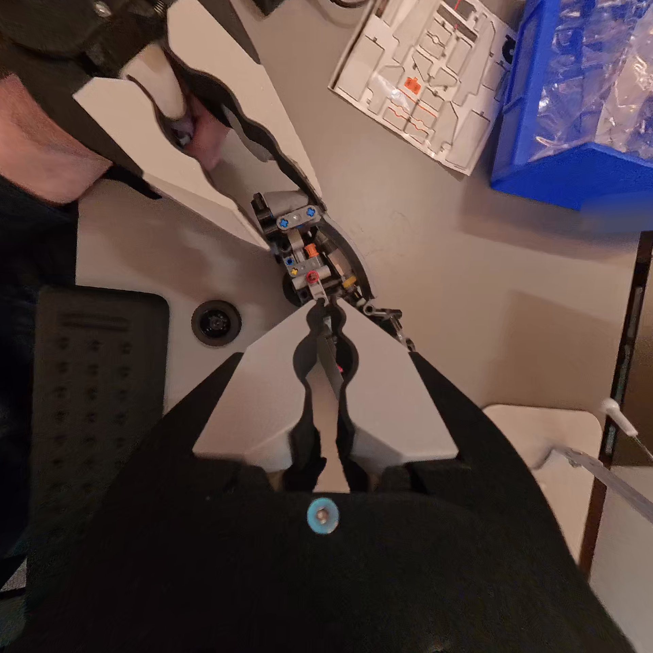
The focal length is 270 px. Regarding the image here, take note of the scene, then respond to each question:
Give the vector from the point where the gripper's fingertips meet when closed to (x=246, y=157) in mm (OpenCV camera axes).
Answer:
(-75, -142, 103)

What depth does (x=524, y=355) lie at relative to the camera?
30.8 cm

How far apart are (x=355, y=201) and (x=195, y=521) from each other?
278 mm

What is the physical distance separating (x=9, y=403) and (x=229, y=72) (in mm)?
350

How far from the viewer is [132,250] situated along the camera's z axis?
0.25 meters

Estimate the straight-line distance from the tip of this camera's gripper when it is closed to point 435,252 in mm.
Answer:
186

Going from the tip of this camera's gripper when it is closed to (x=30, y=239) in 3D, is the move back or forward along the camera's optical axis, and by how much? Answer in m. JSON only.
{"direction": "forward", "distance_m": 0.112}

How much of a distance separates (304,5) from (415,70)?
0.12 metres

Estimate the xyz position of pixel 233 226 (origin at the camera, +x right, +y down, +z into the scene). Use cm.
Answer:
(-4.8, -5.1, 14.1)

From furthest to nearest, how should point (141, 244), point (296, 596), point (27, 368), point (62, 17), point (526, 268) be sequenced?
point (27, 368)
point (526, 268)
point (141, 244)
point (62, 17)
point (296, 596)

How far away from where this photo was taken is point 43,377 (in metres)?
0.23

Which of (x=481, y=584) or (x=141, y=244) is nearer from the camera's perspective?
(x=481, y=584)

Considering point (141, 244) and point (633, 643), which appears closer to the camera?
point (141, 244)

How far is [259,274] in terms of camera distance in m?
0.27

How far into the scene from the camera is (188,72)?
12.9 cm

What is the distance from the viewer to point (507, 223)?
0.960ft

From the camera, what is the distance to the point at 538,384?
314 millimetres

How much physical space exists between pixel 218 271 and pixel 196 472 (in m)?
0.23

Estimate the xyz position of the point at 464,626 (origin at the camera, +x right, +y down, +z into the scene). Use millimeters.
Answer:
(19, 42, 38)

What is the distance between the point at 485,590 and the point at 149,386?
27.5 cm

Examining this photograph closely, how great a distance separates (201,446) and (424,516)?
0.05 m

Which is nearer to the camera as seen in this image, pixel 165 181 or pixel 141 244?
pixel 165 181

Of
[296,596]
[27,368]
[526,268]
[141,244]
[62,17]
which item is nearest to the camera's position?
[296,596]

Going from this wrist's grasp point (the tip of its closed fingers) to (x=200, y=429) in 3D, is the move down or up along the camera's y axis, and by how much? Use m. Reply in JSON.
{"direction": "down", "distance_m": 0.041}

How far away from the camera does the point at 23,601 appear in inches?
13.70

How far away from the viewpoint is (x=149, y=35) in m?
0.13

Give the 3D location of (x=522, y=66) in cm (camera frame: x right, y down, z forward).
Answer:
(17.4, -23.0, 24.3)
